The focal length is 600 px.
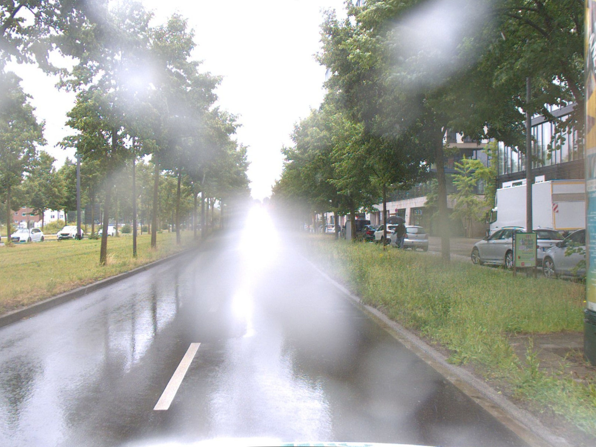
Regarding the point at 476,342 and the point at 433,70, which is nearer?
the point at 476,342

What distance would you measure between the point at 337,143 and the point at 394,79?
20.0 m

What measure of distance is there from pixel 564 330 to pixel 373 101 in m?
16.8

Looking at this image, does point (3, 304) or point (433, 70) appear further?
point (433, 70)

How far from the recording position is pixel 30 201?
6913cm

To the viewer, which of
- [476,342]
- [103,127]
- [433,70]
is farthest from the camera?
[103,127]

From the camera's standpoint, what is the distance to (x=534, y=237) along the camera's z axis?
50.9 ft

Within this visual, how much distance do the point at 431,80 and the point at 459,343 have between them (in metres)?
7.67

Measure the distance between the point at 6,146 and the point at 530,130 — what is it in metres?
33.3

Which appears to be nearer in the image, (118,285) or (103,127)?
(118,285)

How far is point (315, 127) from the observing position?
4127 cm

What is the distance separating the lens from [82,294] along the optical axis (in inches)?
528

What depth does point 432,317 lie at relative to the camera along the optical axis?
9050 millimetres

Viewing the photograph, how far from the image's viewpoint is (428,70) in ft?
38.1

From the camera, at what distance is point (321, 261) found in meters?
22.2

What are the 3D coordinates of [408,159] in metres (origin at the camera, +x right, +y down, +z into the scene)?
(4.61, -2.56, 25.19)

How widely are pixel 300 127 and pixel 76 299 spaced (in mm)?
29427

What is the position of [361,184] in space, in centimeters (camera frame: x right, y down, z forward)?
(400, -233, 3785)

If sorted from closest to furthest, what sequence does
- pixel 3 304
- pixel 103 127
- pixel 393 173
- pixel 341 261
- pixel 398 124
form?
pixel 3 304 → pixel 103 127 → pixel 398 124 → pixel 341 261 → pixel 393 173

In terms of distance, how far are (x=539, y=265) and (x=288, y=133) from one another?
87.6 feet

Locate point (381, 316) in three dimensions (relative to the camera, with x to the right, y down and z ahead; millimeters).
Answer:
(1472, 1559, 10629)

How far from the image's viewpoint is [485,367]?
6.36 metres

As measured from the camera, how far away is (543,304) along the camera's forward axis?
32.0 feet
